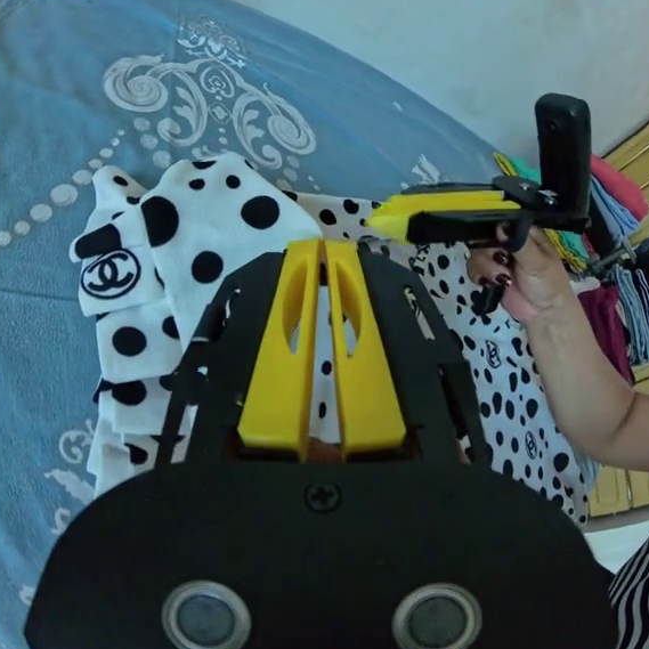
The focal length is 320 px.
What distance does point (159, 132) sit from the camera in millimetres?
267

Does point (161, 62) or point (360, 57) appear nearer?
point (161, 62)

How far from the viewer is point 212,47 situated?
1.138 feet

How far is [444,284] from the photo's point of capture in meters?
0.451

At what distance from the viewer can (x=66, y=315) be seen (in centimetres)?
18.5

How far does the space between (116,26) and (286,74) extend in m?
0.290

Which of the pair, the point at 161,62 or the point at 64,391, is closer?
the point at 64,391

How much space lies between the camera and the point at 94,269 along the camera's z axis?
0.597 ft

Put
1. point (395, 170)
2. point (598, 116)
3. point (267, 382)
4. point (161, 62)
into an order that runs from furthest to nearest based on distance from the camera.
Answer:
1. point (598, 116)
2. point (395, 170)
3. point (161, 62)
4. point (267, 382)

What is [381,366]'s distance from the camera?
80 mm

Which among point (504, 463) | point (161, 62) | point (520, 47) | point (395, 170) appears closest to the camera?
point (161, 62)

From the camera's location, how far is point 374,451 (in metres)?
0.069

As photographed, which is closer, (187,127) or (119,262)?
(119,262)

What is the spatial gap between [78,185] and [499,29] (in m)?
1.090

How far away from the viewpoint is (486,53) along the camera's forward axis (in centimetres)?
66.0

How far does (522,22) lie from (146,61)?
1029 mm

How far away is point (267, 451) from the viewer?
2.71 inches

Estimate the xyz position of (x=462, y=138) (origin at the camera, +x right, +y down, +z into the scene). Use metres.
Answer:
(0.455, -0.580, 0.855)

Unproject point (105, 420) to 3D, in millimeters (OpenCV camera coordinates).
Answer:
(-143, 70, 182)

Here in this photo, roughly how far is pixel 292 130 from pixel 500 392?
0.500 metres

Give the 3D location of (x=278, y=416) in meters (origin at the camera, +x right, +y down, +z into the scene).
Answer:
(-0.010, 0.021, 0.071)

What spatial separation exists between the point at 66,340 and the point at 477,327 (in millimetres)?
499

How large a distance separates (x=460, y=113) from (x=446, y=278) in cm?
85.7
